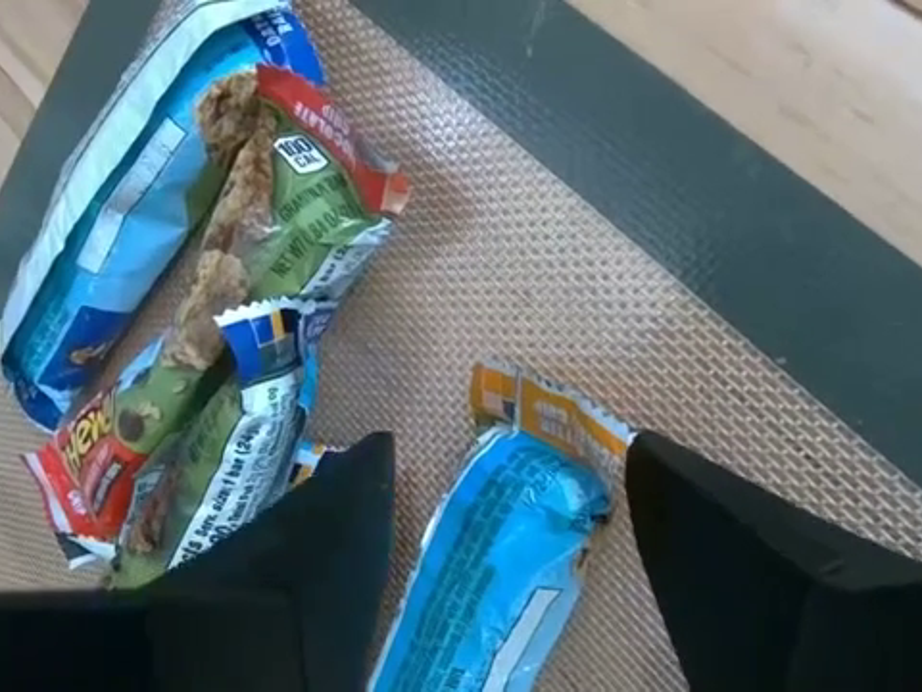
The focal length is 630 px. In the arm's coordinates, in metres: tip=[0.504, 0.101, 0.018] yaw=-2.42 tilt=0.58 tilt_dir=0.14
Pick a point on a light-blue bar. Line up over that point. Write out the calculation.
Light-blue bar: pixel (488, 548)
Going straight down, the gripper lands at: (510, 454)
Offset right in the image ~ -0.002 m
Offset up in the image ~ -0.016 m
Image right, in the arm's axes = (cos(yaw), sin(yaw)) = (cos(-2.42), sin(-2.42)) = (-0.751, -0.661)
Image up, in the arm's axes = (-sin(yaw), cos(yaw)) = (0.661, -0.751)
Move = offset right * image right + offset up * image up = -0.002 * (-0.751, -0.661) + (-0.016) * (0.661, -0.751) = (-0.009, 0.013) m
Goal = tip + move = (0.504, 0.101) + (-0.009, 0.013) = (0.495, 0.114) m
Length of the move = sqrt((-0.009)**2 + 0.013**2) = 0.016 m
Lined up before moving (within 0.02 m)? 0.016 < 0.02, so yes
